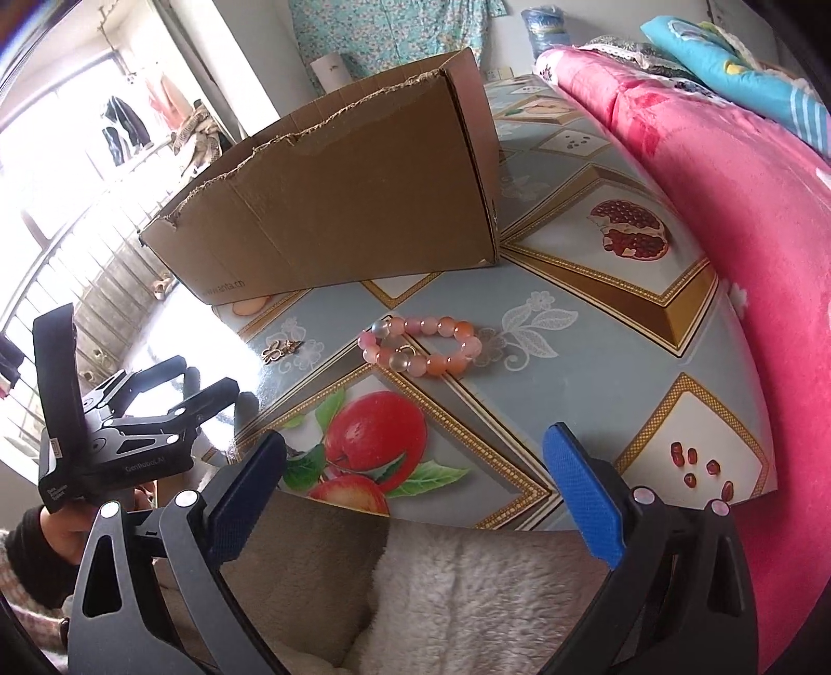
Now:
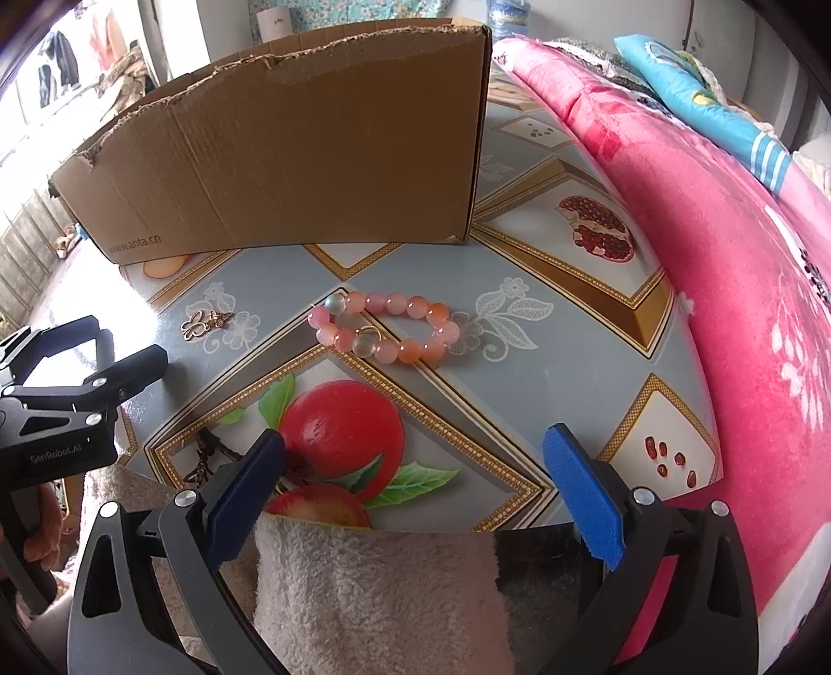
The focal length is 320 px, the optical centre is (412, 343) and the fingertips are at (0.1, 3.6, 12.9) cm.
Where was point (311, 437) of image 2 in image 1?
[352, 437]
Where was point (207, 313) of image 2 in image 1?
[283, 342]
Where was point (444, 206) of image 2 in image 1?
[467, 235]
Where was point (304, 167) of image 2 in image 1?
[343, 218]
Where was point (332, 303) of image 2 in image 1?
[377, 328]
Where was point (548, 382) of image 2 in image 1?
[566, 388]
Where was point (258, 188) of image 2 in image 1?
[313, 238]
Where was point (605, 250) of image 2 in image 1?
[636, 250]
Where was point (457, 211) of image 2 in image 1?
[480, 238]
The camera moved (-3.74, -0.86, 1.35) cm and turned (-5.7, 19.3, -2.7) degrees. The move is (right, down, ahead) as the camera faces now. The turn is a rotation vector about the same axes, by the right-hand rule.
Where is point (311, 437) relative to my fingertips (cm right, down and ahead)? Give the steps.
Same point in image 1: (352, 437)
Lens distortion: small
With the camera's turn undone = (352, 437) rotated by (5.7, -19.3, 2.7) degrees = (227, 407)
Shift in x = 227 - 311 = -84 px
Pixels from centre = 227 - 412 = -185 px
Depth = (focal length * move right - pixels from centre * move ahead) / shift = (320 * (-3.74) - (-185) * 1.35) / (-84) = (-1196.8 - (-249.75)) / (-84) = -947.05 / (-84) = 11.3 cm
Right of the camera ~ -3.8 cm
Down from the camera ~ 3.5 cm
Offset = (right, down, depth) - fingertips = (-3.8, 3.5, 11.3) - (0.1, 3.6, 12.9) = (-3.9, -0.1, -1.6) cm
Between the fingers? maybe
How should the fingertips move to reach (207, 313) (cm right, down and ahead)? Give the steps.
Same point in image 1: (283, 342)
Lens distortion: too large to triangulate
Depth by eye ~ 15.0 cm
Right of the camera ~ -11.3 cm
Down from the camera ~ -1.7 cm
Offset = (right, down, depth) - fingertips = (-11.3, -1.7, 15.0) - (0.1, 3.6, 12.9) = (-11.4, -5.3, 2.1) cm
Between the fingers? no
